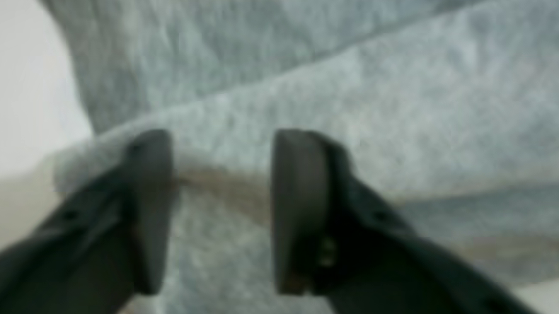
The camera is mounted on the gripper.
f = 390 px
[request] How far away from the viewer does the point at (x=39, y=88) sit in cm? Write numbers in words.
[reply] sixteen centimetres
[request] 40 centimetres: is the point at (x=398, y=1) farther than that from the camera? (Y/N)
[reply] N
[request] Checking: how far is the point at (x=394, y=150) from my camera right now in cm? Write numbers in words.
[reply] sixteen centimetres
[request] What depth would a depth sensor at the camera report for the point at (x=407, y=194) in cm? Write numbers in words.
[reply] sixteen centimetres
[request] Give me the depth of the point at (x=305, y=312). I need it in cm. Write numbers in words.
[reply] eighteen centimetres
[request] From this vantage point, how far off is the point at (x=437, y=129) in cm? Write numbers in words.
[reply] sixteen centimetres
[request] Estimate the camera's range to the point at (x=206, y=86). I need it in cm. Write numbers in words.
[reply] seventeen centimetres
